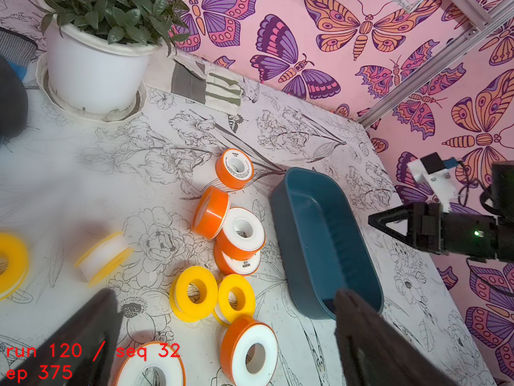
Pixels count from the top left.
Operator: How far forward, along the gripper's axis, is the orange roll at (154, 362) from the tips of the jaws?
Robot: The along-axis distance from the fingertips to the orange roll at (154, 362) works out to 89 mm.
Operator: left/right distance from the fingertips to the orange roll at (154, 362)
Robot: Measured sideways from the fingers, the position of the orange roll at (154, 362) is 78 mm to the left.
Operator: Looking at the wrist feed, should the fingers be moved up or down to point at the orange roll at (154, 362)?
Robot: In the gripper's camera frame, the direction toward the orange roll at (154, 362) is down.
